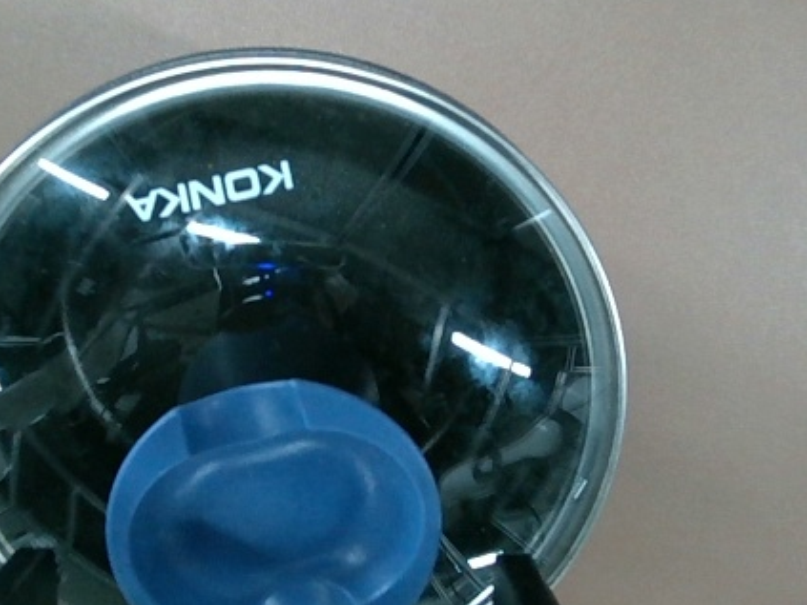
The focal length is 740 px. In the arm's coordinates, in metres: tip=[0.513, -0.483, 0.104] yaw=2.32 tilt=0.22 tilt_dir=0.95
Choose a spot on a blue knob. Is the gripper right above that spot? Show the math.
Blue knob: at (273, 512)
Going straight down, the gripper lands at: (278, 566)
Offset right in the image ≈ 0.001 m
Offset up in the image ≈ 0.028 m
Image right, in the arm's axes = (cos(yaw), sin(yaw)) = (cos(2.32), sin(2.32)) = (-0.681, 0.732)
Image up, in the arm's axes = (-sin(yaw), cos(yaw)) = (-0.732, -0.681)
Move = offset right × image right + offset up × image up = 0.001 × (-0.681, 0.732) + 0.028 × (-0.732, -0.681) = (-0.021, -0.018) m
Target = tip + move = (0.513, -0.483) + (-0.021, -0.018) = (0.492, -0.501) m
Length of the move = √((-0.021)² + (-0.018)²) = 0.028 m
Lined up (within 0.02 m)? 0.028 ≥ 0.02, so no
